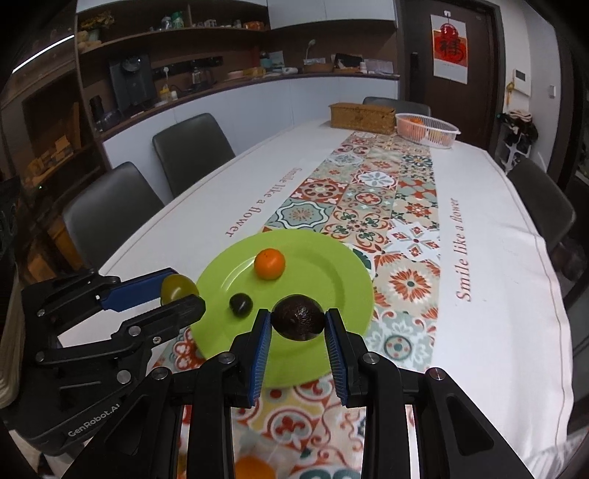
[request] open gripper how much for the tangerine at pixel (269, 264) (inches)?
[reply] roughly 1.6 in
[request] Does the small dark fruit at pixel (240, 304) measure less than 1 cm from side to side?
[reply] no
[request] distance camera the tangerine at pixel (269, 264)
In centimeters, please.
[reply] roughly 26.9 cm
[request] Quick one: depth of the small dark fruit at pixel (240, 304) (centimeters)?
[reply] roughly 24.1 cm
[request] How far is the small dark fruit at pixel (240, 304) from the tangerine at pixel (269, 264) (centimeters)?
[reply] roughly 6.0 cm
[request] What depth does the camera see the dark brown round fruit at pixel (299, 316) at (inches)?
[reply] roughly 4.4 in
